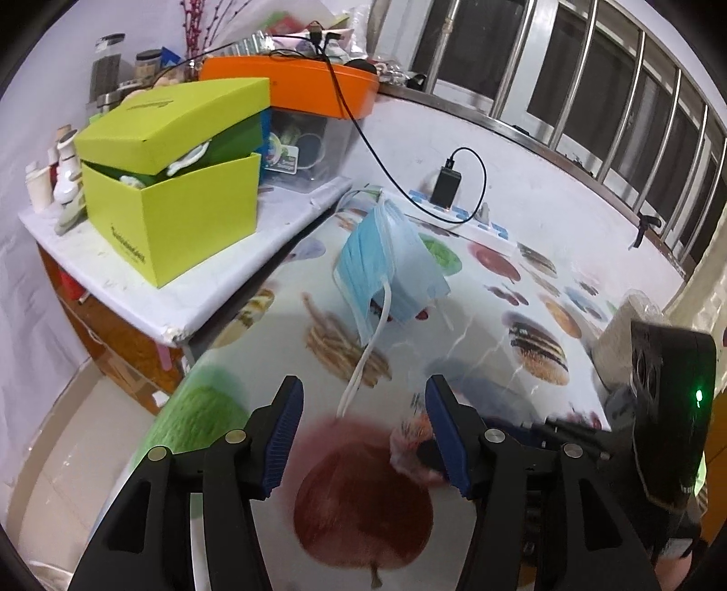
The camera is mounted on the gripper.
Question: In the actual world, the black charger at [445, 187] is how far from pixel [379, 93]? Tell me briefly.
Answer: About 25 cm.

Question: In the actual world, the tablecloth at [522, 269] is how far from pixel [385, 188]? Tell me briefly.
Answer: About 28 cm.

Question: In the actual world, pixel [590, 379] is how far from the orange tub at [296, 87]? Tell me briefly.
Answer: About 54 cm.

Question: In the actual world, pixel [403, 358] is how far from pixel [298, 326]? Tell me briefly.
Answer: About 8 cm.

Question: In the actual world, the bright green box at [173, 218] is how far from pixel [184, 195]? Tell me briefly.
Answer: About 2 cm.

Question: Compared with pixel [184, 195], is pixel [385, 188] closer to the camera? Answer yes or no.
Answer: No

